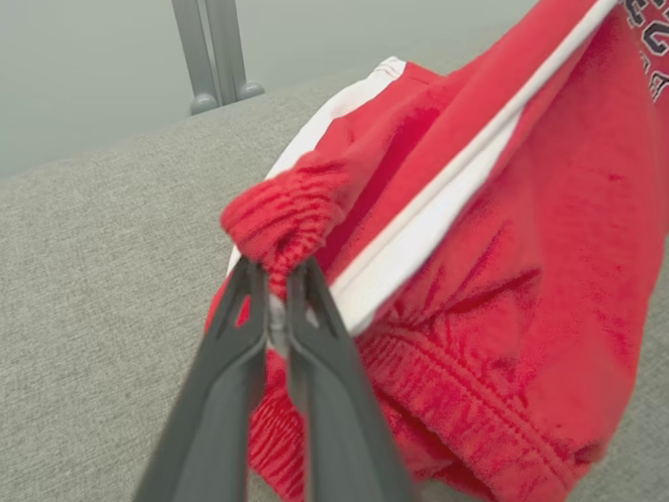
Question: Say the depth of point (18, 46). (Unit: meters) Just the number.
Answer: 0.50

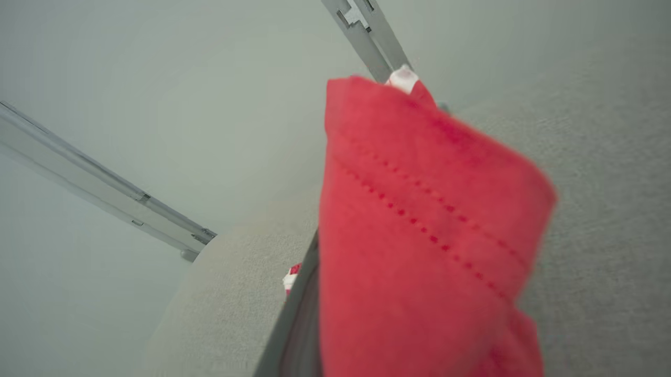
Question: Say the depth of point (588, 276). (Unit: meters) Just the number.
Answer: 0.13

